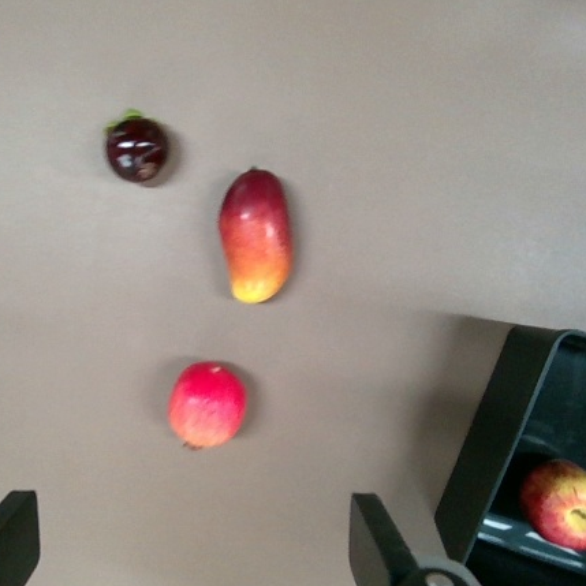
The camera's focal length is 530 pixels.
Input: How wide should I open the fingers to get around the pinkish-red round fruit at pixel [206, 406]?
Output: 2.9 inches.
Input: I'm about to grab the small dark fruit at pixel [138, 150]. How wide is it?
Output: 2.3 inches.
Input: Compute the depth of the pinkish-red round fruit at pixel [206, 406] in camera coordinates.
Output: 19.0 inches.
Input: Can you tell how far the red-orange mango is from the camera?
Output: 18.7 inches.
